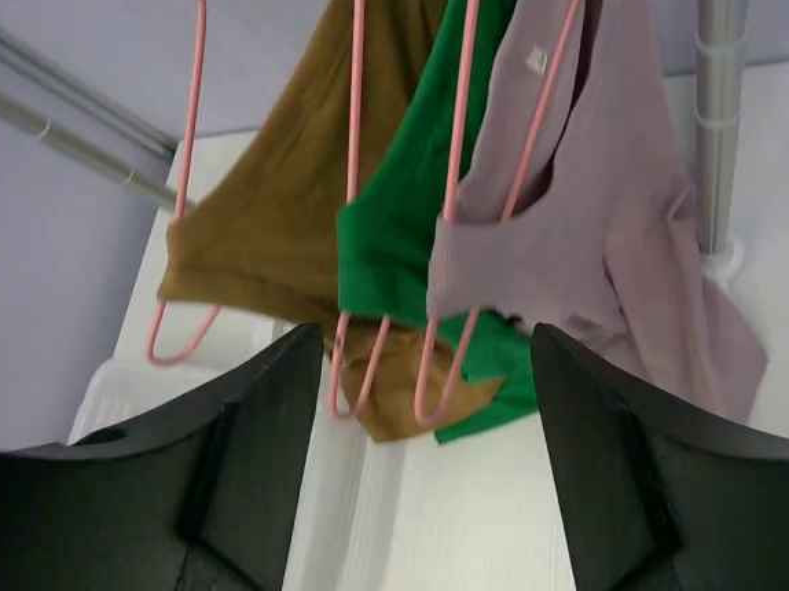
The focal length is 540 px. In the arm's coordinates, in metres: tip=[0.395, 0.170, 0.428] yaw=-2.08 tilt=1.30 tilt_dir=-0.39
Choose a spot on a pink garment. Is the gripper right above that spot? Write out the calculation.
Pink garment: at (598, 261)
Spot straight below the gripper: (607, 450)
Offset right in the picture ≈ 0.022 m
Offset up in the picture ≈ 0.149 m
Picture right, in the arm's axes = (cos(yaw), sin(yaw)) = (cos(-2.08), sin(-2.08)) = (-0.487, -0.873)
Picture up, in the arm's axes = (-sin(yaw), cos(yaw)) = (0.873, -0.487)
Move = offset right × picture right + offset up × picture up = 0.022 × (-0.487, -0.873) + 0.149 × (0.873, -0.487) = (0.119, -0.092) m
Target = tip + move = (0.395, 0.170) + (0.119, -0.092) = (0.514, 0.078) m
Length of the move = √(0.119² + (-0.092)²) = 0.150 m
Lined up (within 0.02 m)? 0.150 ≥ 0.02, so no
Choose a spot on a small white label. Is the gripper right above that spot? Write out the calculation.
Small white label: at (538, 61)
Spot straight below the gripper: (607, 450)
Offset right in the picture ≈ 0.024 m (measured in the arm's xy plane; from this camera angle, the point appears left of the landing spot)
Offset up in the picture ≈ 0.178 m
Picture right, in the arm's axes = (cos(yaw), sin(yaw)) = (cos(-2.08), sin(-2.08)) = (-0.487, -0.873)
Picture up, in the arm's axes = (-sin(yaw), cos(yaw)) = (0.873, -0.487)
Move = offset right × picture right + offset up × picture up = 0.024 × (-0.487, -0.873) + 0.178 × (0.873, -0.487) = (0.144, -0.108) m
Target = tip + move = (0.395, 0.170) + (0.144, -0.108) = (0.539, 0.062) m
Length of the move = √(0.144² + (-0.108)²) = 0.180 m
Lined up (within 0.02 m)? 0.180 ≥ 0.02, so no
